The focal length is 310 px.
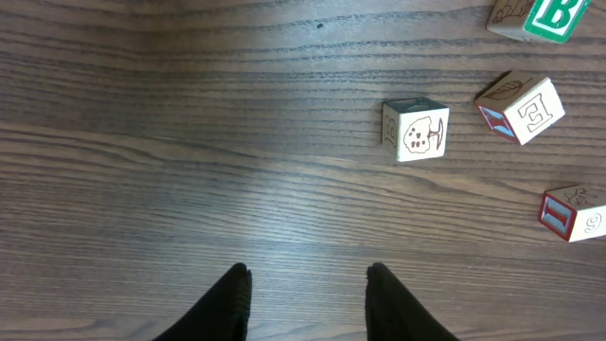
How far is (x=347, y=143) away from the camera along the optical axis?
0.21m

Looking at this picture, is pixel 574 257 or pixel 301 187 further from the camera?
pixel 574 257

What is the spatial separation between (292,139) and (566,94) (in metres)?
0.20

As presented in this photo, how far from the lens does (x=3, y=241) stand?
8.23 inches

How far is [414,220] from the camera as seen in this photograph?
244mm

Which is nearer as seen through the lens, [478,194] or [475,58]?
[475,58]

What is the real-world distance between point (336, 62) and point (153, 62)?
0.11 meters

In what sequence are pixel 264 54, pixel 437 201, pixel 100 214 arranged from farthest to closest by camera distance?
pixel 437 201, pixel 100 214, pixel 264 54

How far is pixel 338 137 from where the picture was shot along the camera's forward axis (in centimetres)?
20.7

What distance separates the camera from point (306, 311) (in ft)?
0.90

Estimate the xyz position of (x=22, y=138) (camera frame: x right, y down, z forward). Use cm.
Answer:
(-17.0, -1.9, 18.3)

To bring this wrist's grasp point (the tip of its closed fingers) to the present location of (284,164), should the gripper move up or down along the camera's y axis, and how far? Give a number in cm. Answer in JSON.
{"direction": "up", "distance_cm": 3.8}

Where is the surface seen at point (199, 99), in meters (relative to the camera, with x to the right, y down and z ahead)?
(-0.064, -0.043, 0.186)

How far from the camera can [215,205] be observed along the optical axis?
21.7cm

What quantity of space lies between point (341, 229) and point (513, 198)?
143 millimetres

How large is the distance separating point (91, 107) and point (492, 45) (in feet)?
0.82

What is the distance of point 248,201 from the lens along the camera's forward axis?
219 mm

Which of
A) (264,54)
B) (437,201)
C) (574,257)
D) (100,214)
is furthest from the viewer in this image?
(574,257)

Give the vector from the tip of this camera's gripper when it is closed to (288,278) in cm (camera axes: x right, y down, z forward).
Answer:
(-1.3, 5.5, 15.9)

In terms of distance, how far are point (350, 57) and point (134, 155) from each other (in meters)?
0.15

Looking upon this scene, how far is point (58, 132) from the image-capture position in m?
0.18

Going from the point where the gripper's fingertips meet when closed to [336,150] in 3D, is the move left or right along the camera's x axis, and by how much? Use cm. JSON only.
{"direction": "right", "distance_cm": 2.3}

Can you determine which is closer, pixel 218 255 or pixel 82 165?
pixel 82 165

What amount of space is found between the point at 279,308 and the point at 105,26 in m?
0.24

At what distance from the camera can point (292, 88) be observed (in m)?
0.19

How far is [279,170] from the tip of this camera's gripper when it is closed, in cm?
12.3

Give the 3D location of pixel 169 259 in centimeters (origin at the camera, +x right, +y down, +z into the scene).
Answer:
(-10.2, 6.7, 23.2)
